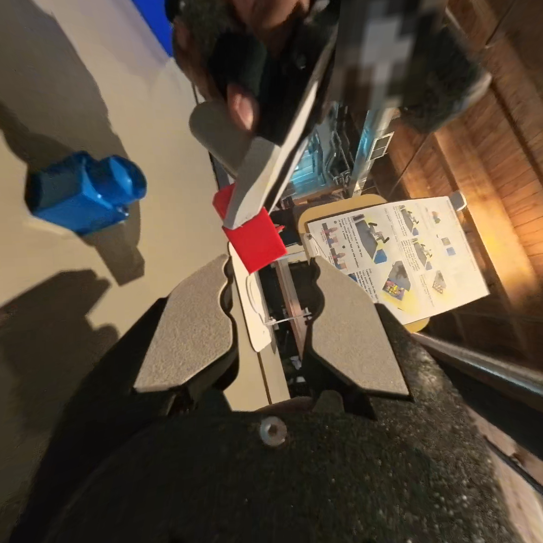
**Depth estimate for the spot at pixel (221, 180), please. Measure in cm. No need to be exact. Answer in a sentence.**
Relative to the camera, the spot at pixel (221, 180) sits at a depth of 54 cm.

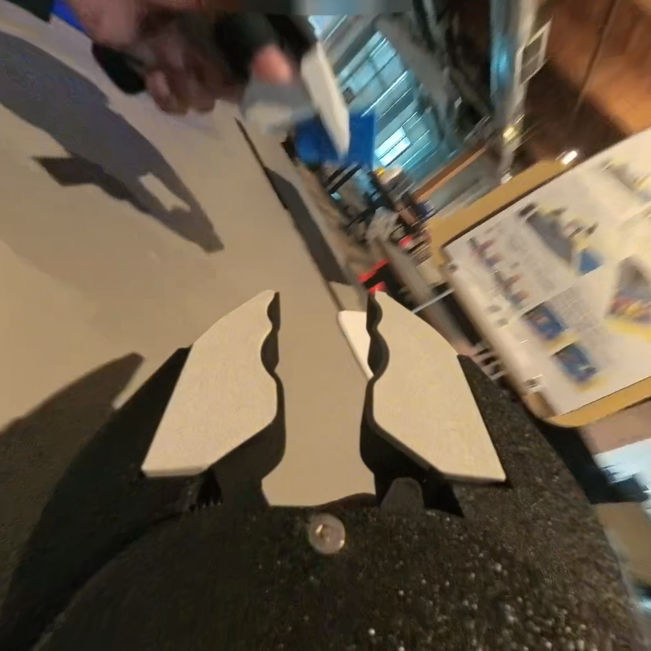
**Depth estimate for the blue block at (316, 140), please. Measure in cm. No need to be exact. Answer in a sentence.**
Relative to the camera, the blue block at (316, 140) sits at a depth of 22 cm.

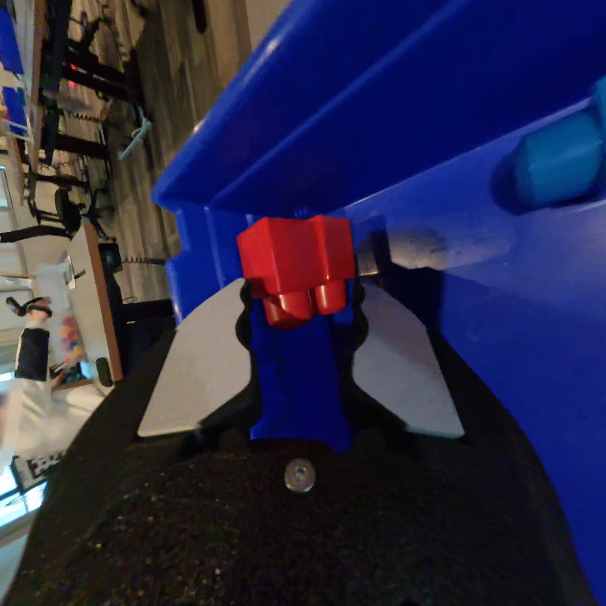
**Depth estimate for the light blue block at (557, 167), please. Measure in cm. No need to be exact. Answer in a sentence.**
Relative to the camera, the light blue block at (557, 167) sits at a depth of 8 cm.

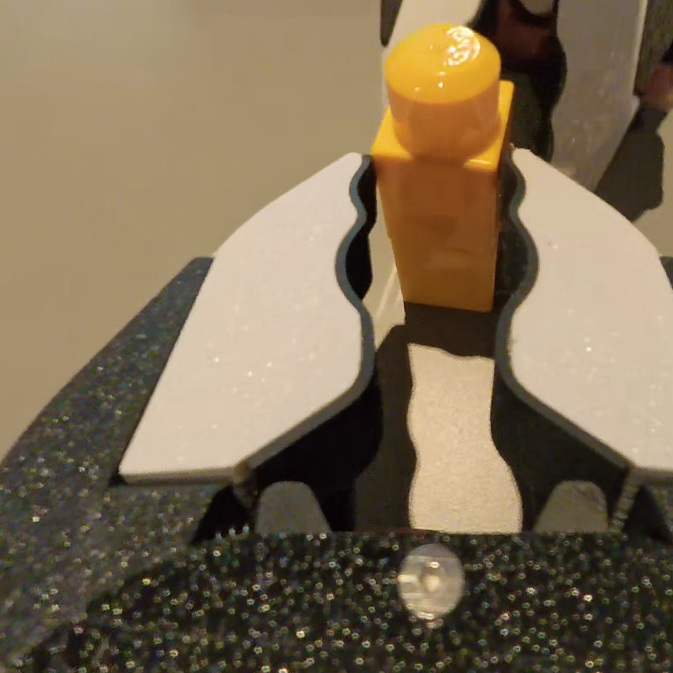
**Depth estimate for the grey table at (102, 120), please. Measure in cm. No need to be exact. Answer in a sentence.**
Relative to the camera, the grey table at (102, 120) sits at a depth of 26 cm.

